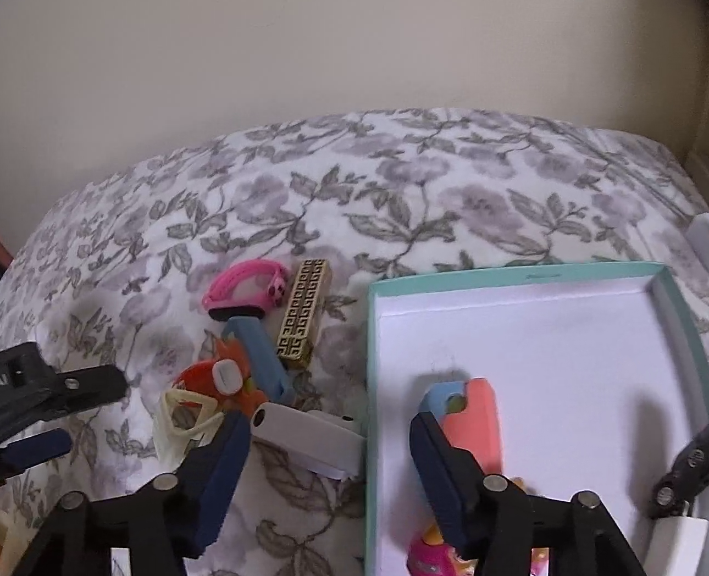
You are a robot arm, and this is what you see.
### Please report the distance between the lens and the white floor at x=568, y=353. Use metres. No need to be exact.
0.18 m from the camera.

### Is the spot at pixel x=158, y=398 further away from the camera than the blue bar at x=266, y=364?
Yes.

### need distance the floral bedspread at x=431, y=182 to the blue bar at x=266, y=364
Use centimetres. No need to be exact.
Estimated: 22 cm.

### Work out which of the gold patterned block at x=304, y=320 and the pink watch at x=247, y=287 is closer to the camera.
That's the gold patterned block.

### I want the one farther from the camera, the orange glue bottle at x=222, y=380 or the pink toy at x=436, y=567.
My answer is the orange glue bottle.

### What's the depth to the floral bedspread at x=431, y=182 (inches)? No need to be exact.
Approximately 12 in.

